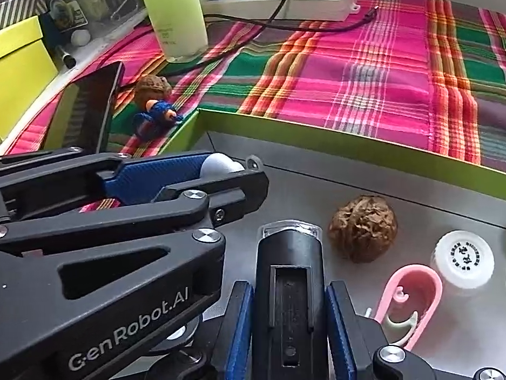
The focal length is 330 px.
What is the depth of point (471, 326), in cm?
11.8
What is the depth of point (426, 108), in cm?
19.6
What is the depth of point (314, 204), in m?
0.164
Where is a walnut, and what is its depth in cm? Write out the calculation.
Location: (364, 227)
Endpoints: (335, 249), (391, 209)
Size in pixels = √((391 − 335)² + (249 − 209)²) = 69 px
True size ≈ 2.8 cm
Depth = focal length × true size ÷ size in pixels = 330 × 2.8 ÷ 69 = 13.4 cm
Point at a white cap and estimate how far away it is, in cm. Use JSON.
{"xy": [463, 257], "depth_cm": 11.7}
